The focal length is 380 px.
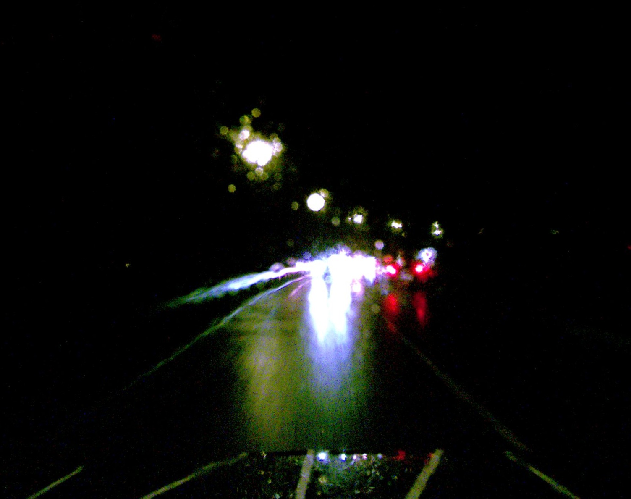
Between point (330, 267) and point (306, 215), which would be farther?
point (306, 215)

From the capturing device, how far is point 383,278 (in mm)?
16213

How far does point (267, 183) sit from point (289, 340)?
1371cm

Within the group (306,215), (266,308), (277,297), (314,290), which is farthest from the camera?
(306,215)

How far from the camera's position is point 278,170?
19.7 meters

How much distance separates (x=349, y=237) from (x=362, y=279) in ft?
140

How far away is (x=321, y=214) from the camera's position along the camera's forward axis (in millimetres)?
43923

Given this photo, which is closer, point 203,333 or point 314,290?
point 203,333

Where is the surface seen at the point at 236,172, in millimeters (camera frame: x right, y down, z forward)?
(-3658, -3541, 17707)

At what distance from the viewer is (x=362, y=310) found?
11108mm

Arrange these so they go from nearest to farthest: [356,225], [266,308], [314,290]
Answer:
1. [266,308]
2. [314,290]
3. [356,225]

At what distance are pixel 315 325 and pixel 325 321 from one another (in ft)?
1.38

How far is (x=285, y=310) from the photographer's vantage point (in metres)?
11.5

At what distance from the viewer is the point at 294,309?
12.0m

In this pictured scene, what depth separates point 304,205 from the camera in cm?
4366

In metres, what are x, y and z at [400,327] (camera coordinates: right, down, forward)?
(1.92, 1.75, 8.58)

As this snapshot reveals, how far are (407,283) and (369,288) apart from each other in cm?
241

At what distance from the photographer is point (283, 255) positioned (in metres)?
58.3

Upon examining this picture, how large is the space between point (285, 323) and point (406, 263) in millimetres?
8001

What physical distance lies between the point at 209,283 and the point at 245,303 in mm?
14287

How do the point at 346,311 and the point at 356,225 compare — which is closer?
the point at 346,311

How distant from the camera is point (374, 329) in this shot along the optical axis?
27.9 ft

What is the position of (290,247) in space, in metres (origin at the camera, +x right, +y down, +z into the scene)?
(-3.78, -0.27, 57.85)
